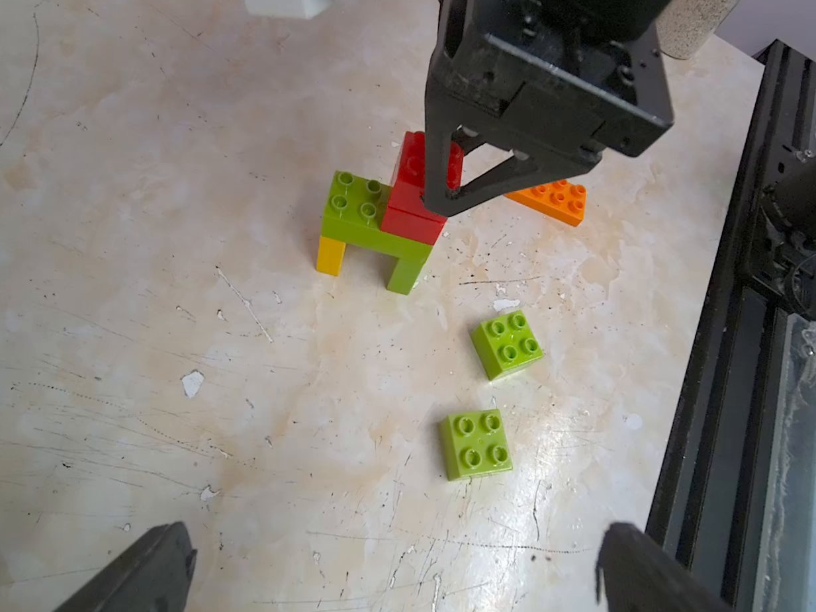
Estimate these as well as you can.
(1) The green brick: how wide? Give it in cm. Digits only.
Solution: 3.5
(2) Between the green brick at pixel (x=476, y=443) and the giraffe at pixel (x=370, y=228), how far is it? Give it in cm. Digits only.
Solution: 12.5
